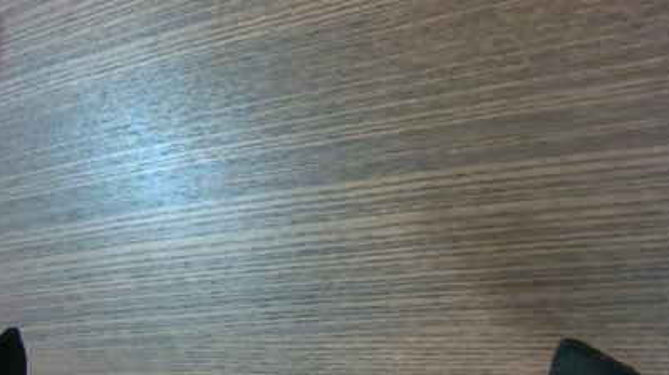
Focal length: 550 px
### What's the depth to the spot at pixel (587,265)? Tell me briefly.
16.8 centimeters from the camera.

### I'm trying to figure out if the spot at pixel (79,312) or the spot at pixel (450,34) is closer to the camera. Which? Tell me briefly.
The spot at pixel (450,34), I think.

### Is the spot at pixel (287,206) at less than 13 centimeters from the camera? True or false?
false

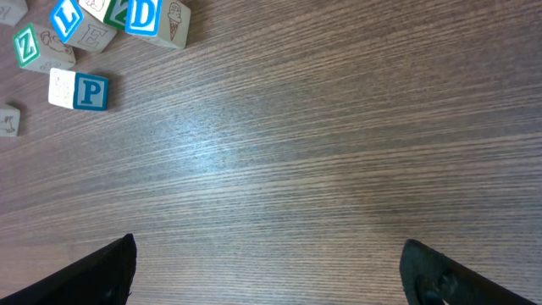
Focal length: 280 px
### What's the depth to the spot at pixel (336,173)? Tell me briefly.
17.6 centimeters from the camera.

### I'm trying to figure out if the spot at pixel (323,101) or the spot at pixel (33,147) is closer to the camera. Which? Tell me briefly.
The spot at pixel (323,101), I think.

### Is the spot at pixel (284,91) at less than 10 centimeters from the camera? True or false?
false

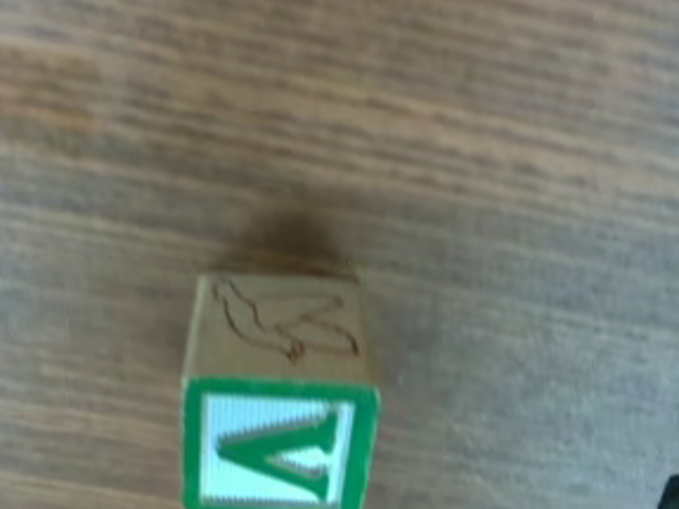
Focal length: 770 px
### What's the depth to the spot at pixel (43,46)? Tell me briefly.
11.6 centimeters from the camera.

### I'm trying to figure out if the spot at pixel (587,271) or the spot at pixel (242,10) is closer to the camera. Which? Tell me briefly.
The spot at pixel (242,10), I think.

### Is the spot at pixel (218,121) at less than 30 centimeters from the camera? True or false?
true

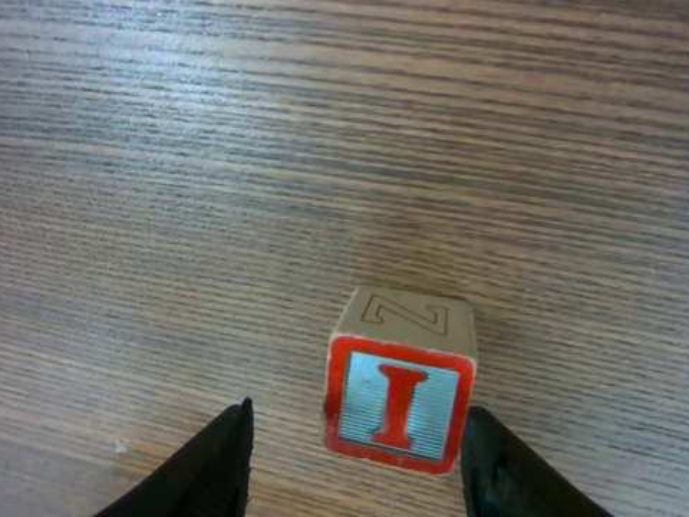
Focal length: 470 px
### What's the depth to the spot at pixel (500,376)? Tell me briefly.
12.2 centimeters from the camera.

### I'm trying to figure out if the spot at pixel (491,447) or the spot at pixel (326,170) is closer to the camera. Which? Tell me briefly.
The spot at pixel (491,447), I think.

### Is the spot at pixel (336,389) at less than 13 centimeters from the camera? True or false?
true

